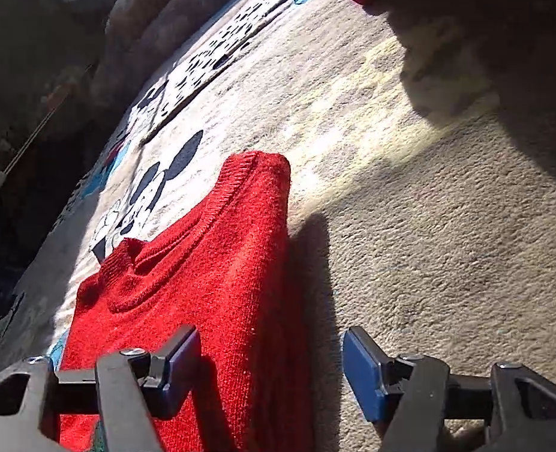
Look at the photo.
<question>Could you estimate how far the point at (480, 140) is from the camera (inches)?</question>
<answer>6.9</answer>
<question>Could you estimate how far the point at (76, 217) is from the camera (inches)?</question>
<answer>31.3</answer>
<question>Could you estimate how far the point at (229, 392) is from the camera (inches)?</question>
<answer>5.2</answer>
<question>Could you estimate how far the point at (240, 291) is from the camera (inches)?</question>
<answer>6.3</answer>
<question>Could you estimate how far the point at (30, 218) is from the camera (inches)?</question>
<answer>58.7</answer>
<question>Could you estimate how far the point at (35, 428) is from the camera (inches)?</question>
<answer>2.3</answer>
